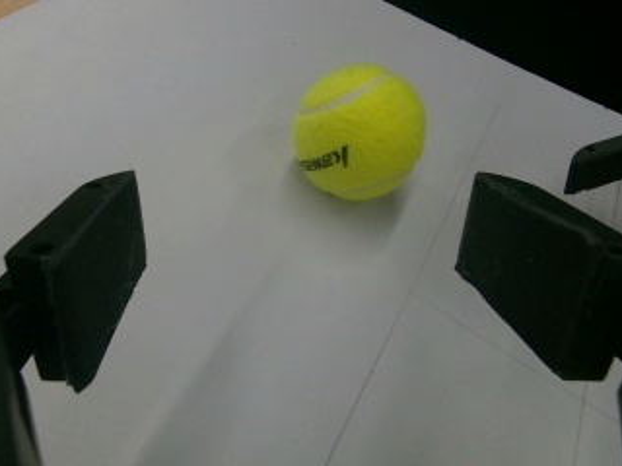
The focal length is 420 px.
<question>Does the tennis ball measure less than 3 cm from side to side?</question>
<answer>no</answer>
